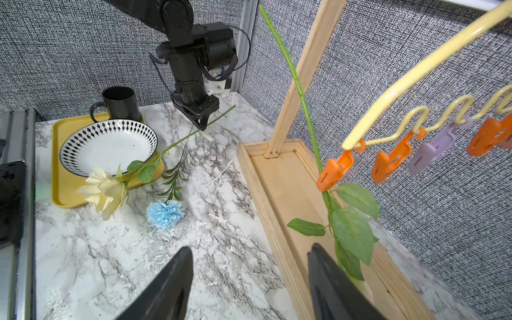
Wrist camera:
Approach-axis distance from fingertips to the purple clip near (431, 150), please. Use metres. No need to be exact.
0.12

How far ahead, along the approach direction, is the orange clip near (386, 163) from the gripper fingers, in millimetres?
114

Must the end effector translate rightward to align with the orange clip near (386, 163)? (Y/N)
Y

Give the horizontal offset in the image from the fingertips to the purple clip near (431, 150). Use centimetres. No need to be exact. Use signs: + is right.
20

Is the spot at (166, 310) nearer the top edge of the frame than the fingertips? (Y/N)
N

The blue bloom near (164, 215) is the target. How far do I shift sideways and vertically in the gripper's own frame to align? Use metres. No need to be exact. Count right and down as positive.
-0.18, 0.18

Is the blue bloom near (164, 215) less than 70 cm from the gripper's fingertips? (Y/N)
Y

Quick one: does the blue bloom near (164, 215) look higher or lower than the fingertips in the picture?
higher

